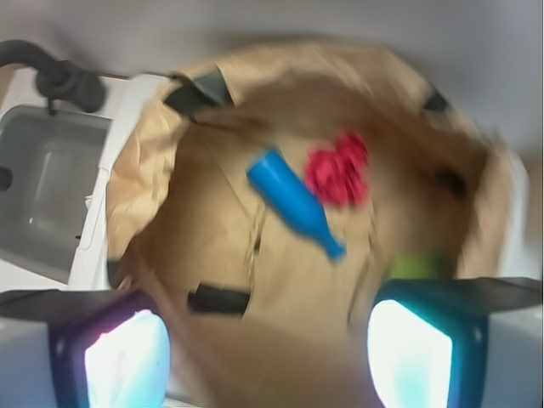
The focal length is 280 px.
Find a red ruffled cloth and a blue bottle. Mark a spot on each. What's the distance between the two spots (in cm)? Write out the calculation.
Red ruffled cloth: at (333, 178), depth ≈ 24.0 cm
Blue bottle: at (270, 176), depth ≈ 24.0 cm
Offset across the image ≈ 5.4 cm
Depth offset = 24.0 - 24.0 = 0.0 cm
Distance = sqrt(offset across the image^2 + depth offset^2) = sqrt(5.4^2 + 0.0^2) = 5.4 cm
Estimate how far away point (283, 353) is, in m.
0.246
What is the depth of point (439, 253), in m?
0.236
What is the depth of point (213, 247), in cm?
26.3
